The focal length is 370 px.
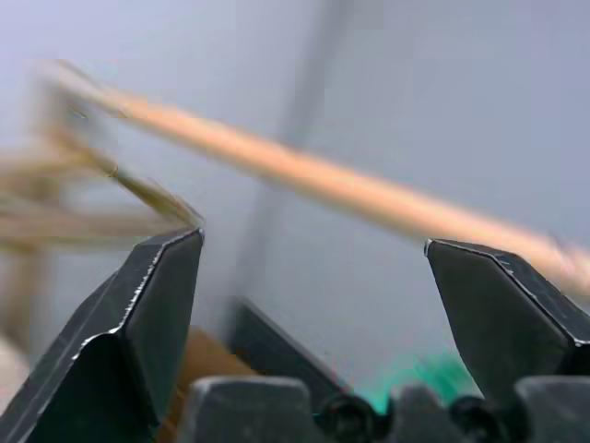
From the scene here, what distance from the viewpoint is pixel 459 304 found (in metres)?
0.090

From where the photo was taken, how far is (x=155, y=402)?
0.067m

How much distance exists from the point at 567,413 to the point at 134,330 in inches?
2.64

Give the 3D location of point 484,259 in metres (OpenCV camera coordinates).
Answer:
(0.041, 0.008, 0.079)

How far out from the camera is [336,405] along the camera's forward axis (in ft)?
0.205

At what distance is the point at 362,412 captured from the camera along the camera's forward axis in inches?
2.43

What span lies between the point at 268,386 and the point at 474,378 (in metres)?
0.054

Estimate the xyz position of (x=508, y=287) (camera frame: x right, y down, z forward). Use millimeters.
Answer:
(42, 13, 71)

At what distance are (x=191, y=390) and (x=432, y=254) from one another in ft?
0.254

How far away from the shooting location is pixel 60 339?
0.198 ft

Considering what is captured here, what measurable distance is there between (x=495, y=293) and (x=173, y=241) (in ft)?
0.232

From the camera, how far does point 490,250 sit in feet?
0.267

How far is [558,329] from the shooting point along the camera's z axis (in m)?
0.061

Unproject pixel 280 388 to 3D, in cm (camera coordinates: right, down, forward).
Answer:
(-0.2, 2.6, 5.6)

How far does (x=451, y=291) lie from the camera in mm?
94

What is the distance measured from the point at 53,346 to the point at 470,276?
0.085 metres

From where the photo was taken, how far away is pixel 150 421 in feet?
0.223
